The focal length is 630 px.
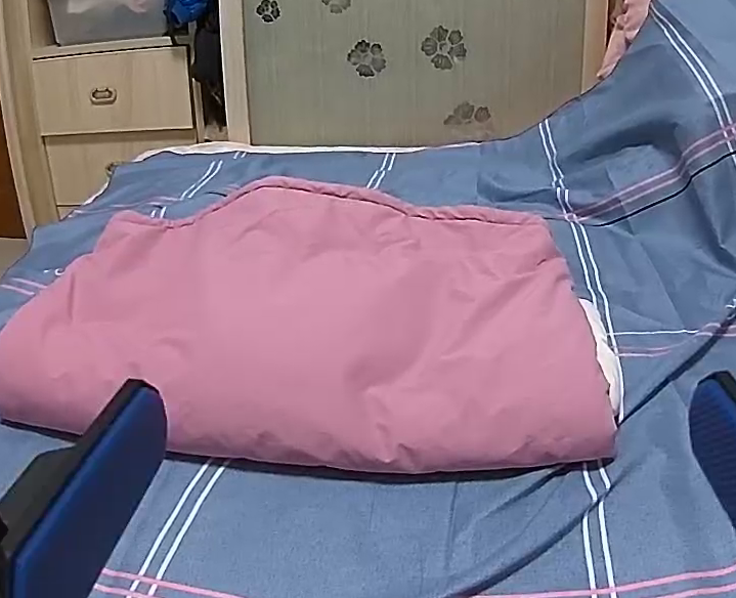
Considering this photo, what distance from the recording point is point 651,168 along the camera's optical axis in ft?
2.701

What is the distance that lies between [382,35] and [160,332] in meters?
0.926

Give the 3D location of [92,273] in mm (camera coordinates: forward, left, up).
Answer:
(611, 285, 18)

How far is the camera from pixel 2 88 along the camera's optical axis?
128.3 centimetres

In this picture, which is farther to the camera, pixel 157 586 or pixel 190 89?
pixel 190 89

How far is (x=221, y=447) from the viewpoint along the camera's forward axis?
18.87 inches

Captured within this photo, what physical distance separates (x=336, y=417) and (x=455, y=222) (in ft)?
0.946

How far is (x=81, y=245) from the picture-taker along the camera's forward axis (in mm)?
866

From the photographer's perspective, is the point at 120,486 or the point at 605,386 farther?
the point at 605,386

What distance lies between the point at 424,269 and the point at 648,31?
62.5 centimetres

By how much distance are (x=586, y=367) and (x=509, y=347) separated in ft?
0.215

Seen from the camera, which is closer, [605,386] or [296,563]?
[296,563]

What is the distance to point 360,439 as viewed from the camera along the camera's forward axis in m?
0.468

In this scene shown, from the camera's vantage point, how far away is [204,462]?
492mm

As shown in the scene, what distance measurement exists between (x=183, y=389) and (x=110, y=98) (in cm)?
114.9

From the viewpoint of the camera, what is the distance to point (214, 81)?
130.8 cm

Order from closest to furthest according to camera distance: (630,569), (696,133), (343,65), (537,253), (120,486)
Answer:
(120,486)
(630,569)
(537,253)
(696,133)
(343,65)

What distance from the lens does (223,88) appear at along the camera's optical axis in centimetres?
130.4

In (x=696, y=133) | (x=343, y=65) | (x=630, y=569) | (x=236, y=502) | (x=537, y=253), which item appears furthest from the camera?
(x=343, y=65)

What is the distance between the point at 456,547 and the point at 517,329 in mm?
199

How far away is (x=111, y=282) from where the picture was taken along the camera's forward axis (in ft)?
1.958

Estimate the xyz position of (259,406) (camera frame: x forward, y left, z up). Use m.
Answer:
(0.474, 0.083, -0.082)

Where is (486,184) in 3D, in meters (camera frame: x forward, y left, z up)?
(0.994, -0.191, 0.183)
